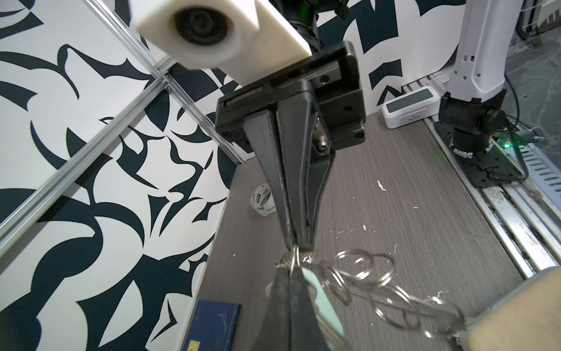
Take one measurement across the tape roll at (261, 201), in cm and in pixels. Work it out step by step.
Actual size ~ 9.8 cm
Opposite edges: (257, 187), (266, 216)
Size in pixels = sqrt((266 - 257)**2 + (216 - 187)**2) = 30 px
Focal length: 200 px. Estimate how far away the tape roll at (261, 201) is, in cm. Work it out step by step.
Distance from the camera = focal length * actual size / size in pixels = 200 * 9.8 / 30 = 65.3 cm
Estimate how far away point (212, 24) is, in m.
0.073
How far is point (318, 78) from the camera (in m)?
0.123
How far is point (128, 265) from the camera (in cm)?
48.4
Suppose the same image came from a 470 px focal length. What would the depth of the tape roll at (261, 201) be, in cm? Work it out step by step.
Distance from the camera = focal length * actual size / size in pixels = 470 * 9.8 / 30 = 153.5 cm
